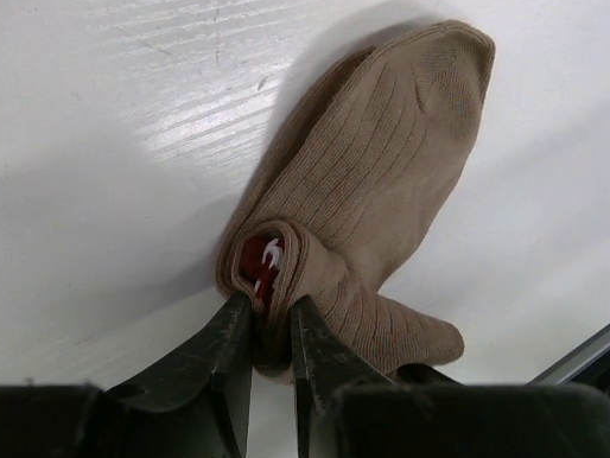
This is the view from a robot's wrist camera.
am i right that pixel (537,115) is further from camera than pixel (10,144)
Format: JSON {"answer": true}
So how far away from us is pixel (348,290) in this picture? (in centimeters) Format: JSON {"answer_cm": 15.0}
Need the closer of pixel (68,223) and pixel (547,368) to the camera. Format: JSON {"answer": "pixel (68,223)"}
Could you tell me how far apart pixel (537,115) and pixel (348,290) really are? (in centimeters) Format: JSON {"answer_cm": 13.0}
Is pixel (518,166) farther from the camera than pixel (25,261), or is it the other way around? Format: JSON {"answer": "pixel (518,166)"}
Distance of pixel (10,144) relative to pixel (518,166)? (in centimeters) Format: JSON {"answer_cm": 20.4}
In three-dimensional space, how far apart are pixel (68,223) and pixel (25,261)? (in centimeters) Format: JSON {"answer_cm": 1.5}
